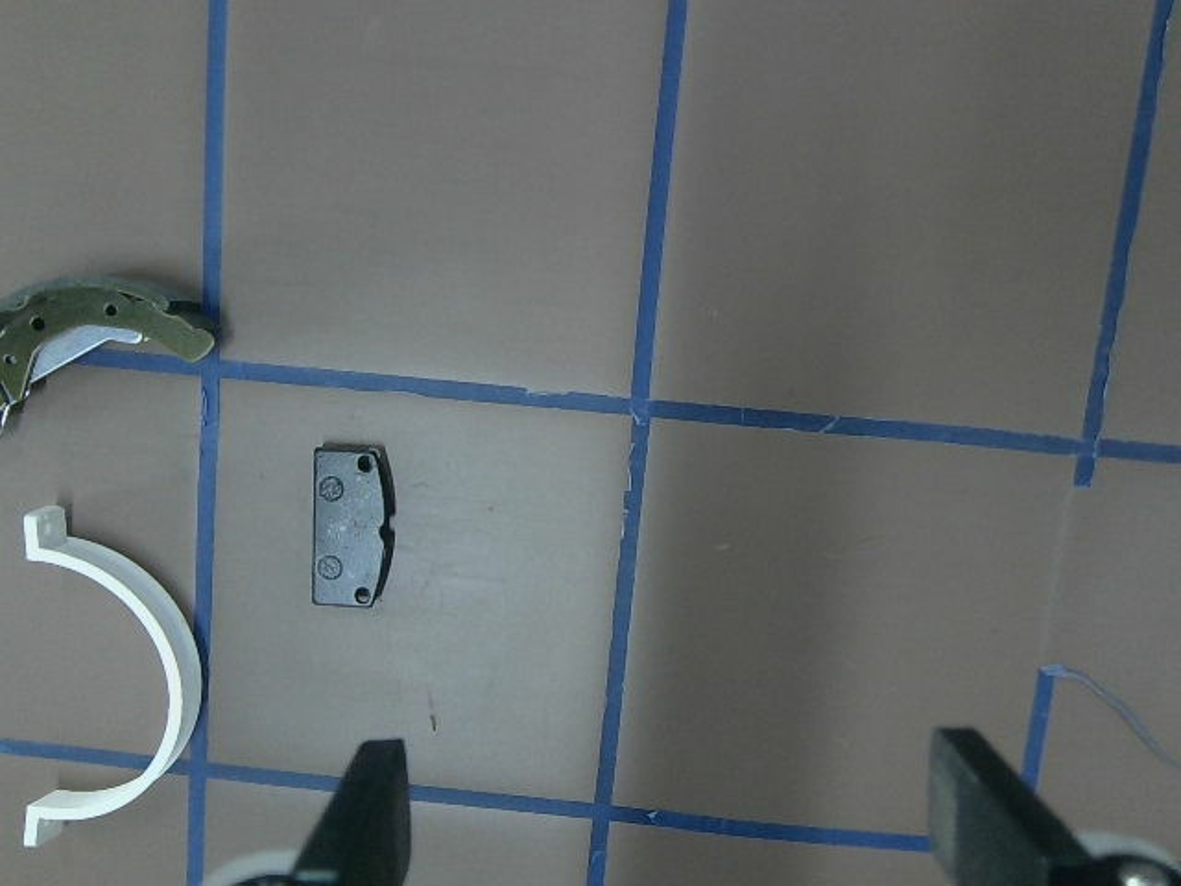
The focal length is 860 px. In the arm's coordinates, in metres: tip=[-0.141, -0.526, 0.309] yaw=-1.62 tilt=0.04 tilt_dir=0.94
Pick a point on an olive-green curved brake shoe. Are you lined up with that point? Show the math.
Olive-green curved brake shoe: pixel (56, 322)
Where the gripper would land: (643, 499)
Error right in the picture ≈ -0.311 m
Error up in the picture ≈ 0.103 m
Picture right, in the arm's axes = (cos(yaw), sin(yaw)) = (cos(-1.62), sin(-1.62)) = (-0.049, -0.999)
Picture up, in the arm's axes = (-sin(yaw), cos(yaw)) = (0.999, -0.049)
Move = error right × picture right + error up × picture up = -0.311 × (-0.049, -0.999) + 0.103 × (0.999, -0.049) = (0.118, 0.306) m
Target = tip + move = (-0.141, -0.526) + (0.118, 0.306) = (-0.023, -0.220) m
Length of the move = √(0.118² + 0.306²) = 0.328 m
Lined up (within 0.02 m)? 0.328 ≥ 0.02, so no
